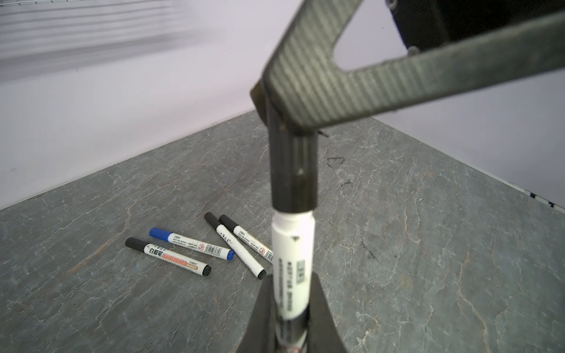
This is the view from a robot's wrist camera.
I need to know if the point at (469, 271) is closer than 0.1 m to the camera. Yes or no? No.
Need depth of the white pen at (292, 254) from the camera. 0.062 m.
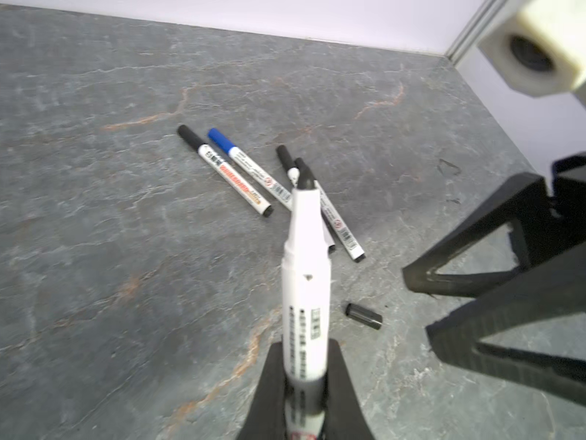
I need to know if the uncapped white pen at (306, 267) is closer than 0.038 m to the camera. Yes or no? No.
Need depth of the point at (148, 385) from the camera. 0.186 m.
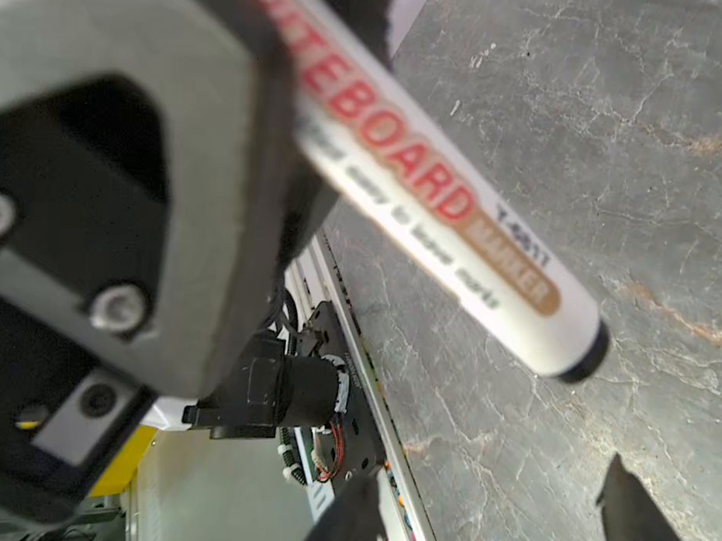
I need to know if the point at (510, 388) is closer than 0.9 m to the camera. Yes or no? Yes.
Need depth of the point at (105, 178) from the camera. 0.094 m.
